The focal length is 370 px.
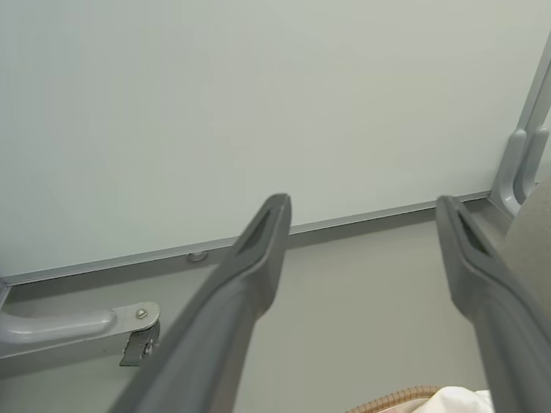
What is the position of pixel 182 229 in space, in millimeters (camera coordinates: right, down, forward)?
(-150, 36, 650)

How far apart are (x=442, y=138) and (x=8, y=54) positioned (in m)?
0.644

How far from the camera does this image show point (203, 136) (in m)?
0.555

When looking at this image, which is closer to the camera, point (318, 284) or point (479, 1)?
point (479, 1)

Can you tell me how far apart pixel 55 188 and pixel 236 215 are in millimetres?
256

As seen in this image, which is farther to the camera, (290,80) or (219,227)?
(219,227)

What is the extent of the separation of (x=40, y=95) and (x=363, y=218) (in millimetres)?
540

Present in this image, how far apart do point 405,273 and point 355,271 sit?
10.0 centimetres

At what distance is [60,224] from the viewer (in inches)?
23.52

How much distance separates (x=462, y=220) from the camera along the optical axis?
89 millimetres

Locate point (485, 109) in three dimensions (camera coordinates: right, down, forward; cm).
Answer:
(39.7, -18.6, 62.3)

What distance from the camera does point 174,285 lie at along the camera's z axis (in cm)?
70.7

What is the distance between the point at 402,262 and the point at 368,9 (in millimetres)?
471

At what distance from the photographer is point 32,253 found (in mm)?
619

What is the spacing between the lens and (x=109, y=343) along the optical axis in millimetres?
605

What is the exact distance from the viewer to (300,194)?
65.6cm

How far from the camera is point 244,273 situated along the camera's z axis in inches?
3.24

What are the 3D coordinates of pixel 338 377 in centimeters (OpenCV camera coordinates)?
(9.4, 25.5, 54.6)

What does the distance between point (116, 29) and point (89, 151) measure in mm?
170

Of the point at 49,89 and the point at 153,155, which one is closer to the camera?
the point at 49,89

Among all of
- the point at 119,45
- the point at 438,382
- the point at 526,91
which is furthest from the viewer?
the point at 526,91

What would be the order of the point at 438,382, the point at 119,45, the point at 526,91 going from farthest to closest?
the point at 526,91
the point at 438,382
the point at 119,45

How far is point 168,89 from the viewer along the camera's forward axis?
0.505 meters
